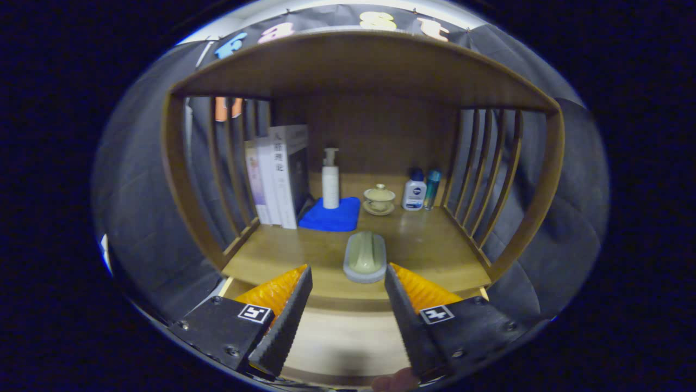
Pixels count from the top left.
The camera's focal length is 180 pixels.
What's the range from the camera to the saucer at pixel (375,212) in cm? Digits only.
45.7

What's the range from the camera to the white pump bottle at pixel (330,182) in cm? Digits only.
45.5

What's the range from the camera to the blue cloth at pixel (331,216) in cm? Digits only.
42.8

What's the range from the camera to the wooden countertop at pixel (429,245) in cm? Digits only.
35.1

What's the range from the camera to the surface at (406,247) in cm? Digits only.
34.8

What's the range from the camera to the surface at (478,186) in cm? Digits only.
32.7

